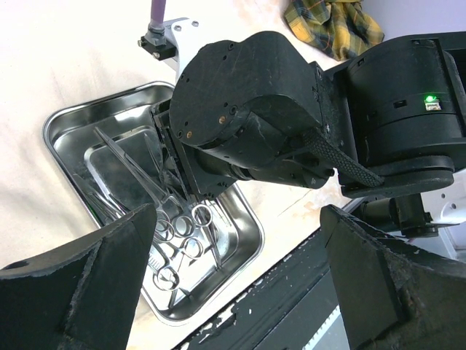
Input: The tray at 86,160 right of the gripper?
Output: no
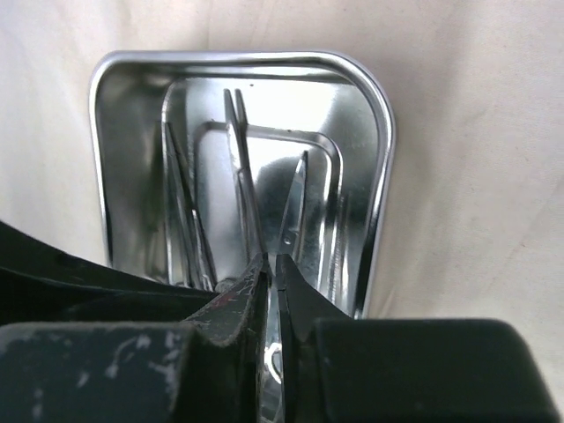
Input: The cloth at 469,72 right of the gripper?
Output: yes
